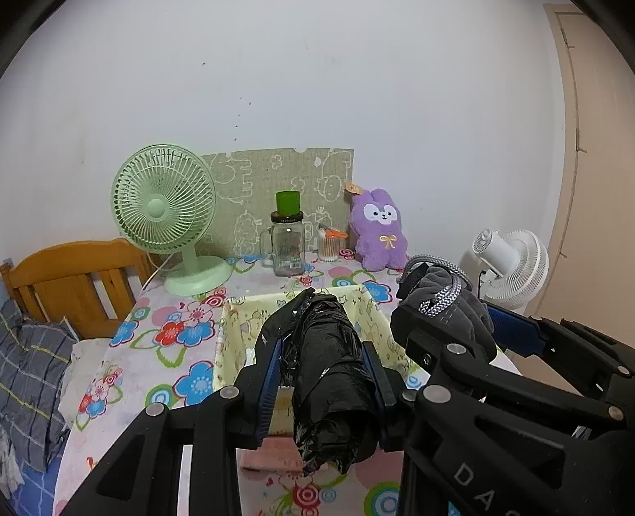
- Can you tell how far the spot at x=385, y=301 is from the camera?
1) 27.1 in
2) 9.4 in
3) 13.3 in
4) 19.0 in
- 4)
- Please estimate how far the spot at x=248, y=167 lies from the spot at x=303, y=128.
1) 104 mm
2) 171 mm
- 2)
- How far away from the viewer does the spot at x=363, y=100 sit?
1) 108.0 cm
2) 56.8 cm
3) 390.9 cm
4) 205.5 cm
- 2)
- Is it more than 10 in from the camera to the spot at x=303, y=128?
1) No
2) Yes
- 2)
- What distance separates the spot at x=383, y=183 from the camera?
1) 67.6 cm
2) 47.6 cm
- 1)
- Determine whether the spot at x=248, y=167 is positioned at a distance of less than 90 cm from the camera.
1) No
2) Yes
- 2)
